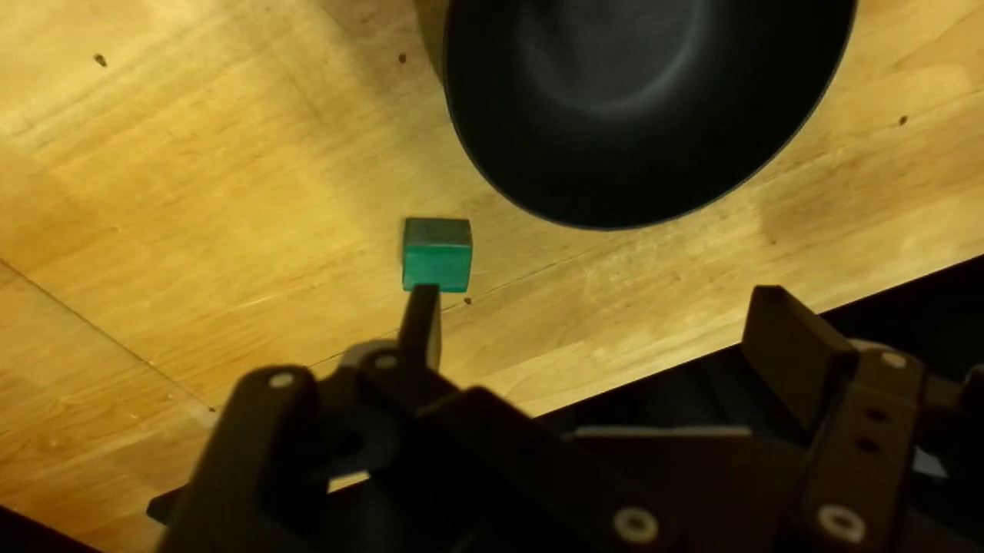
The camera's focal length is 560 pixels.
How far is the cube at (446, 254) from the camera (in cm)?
33.6
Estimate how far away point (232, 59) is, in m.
0.28
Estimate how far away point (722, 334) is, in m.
0.43
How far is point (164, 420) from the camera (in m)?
0.43
